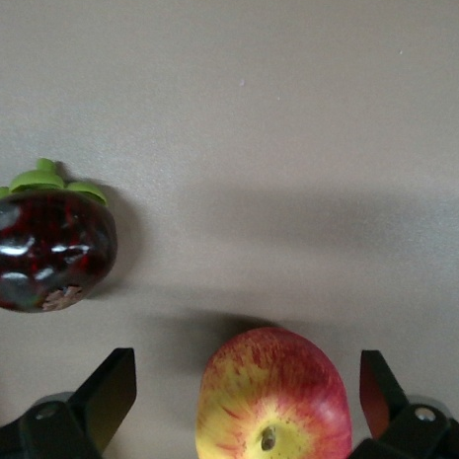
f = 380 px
1. Which way should the glossy dark mangosteen at pixel (38, 247) slide to reach the nearer side edge of the photo, left or right? Return JSON.
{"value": "left"}
2. If only the right half of the picture were blacked out, would the glossy dark mangosteen at pixel (38, 247) be mostly blacked out too? Return JSON.
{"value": "no"}
